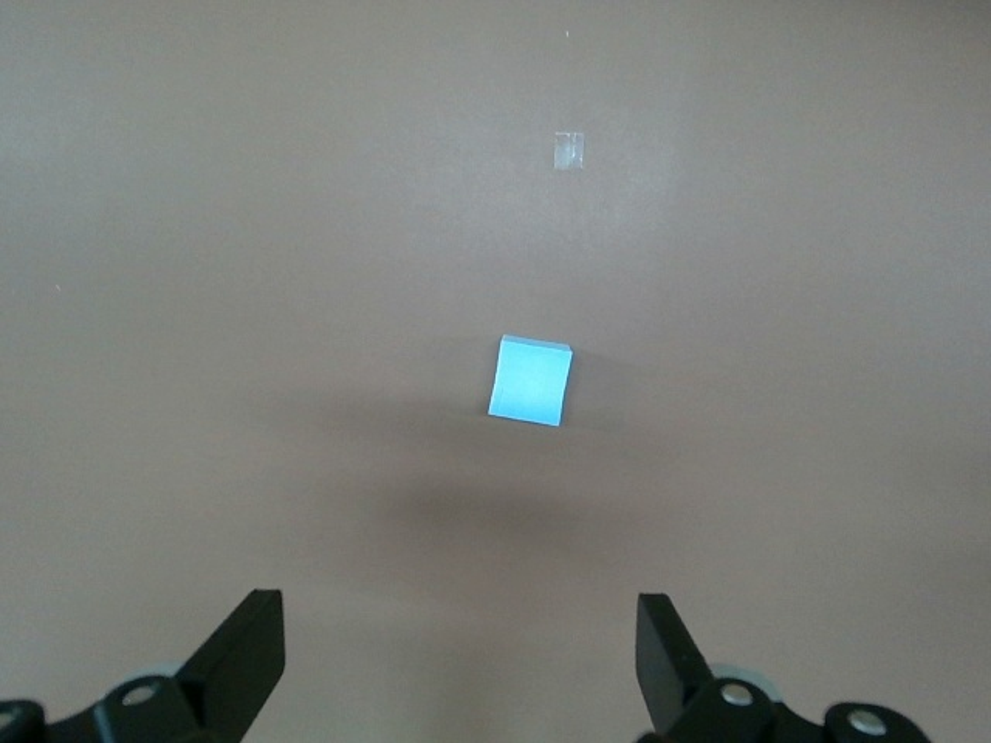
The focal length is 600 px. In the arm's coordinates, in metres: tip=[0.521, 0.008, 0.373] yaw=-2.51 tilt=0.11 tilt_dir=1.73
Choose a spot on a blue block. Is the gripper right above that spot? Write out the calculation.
Blue block: at (531, 370)
Where the gripper would land: (507, 378)
Gap right in the image ~ 0.020 m
Gap up in the image ~ 0.007 m
Image right, in the arm's axes = (cos(yaw), sin(yaw)) = (cos(-2.51), sin(-2.51)) = (-0.807, -0.590)
Image up, in the arm's axes = (-sin(yaw), cos(yaw)) = (0.590, -0.807)
Move = gap right * image right + gap up * image up = 0.020 * (-0.807, -0.590) + 0.007 * (0.590, -0.807) = (-0.012, -0.017) m
Target = tip + move = (0.521, 0.008) + (-0.012, -0.017) = (0.509, -0.009) m
Distance to move = sqrt((-0.012)**2 + (-0.017)**2) = 0.021 m
Lined up (within 0.02 m)? 0.021 >= 0.02, so no
